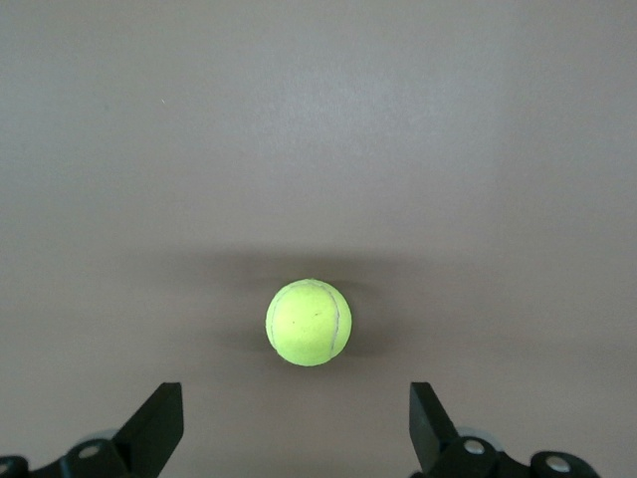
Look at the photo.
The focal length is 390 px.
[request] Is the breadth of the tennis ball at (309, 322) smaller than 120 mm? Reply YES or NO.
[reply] YES.
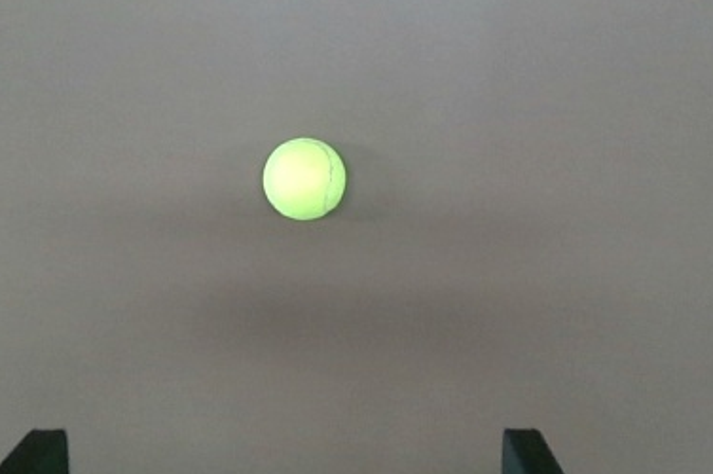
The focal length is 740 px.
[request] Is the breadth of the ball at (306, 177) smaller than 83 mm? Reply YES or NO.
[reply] YES.
